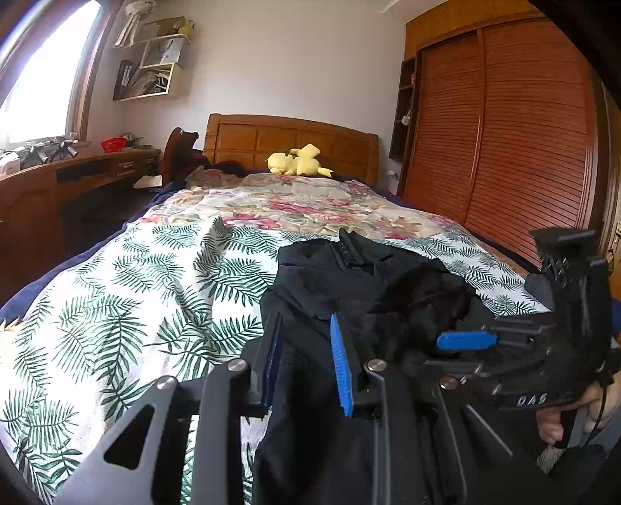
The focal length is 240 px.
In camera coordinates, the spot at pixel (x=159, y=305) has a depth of 11.2 in.
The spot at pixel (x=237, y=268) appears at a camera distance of 18.0 in.
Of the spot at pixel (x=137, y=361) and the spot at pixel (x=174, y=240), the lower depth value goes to the spot at pixel (x=137, y=361).
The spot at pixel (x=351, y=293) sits 16.4 in from the camera.
